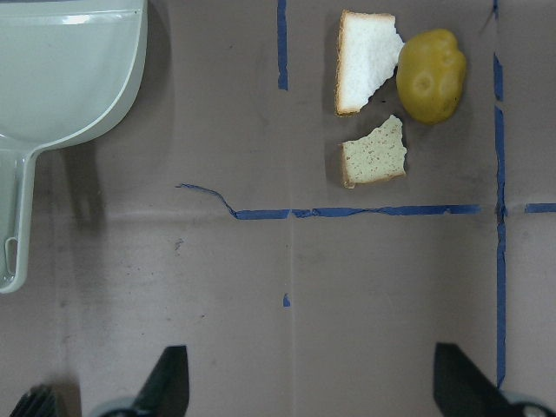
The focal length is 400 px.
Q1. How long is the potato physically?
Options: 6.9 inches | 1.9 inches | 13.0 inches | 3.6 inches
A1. 3.6 inches

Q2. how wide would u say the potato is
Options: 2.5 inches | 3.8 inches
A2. 2.5 inches

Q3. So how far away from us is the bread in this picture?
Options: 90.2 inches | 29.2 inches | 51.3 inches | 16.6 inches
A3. 16.6 inches

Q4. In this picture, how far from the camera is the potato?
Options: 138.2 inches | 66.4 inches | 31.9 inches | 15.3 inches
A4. 15.3 inches

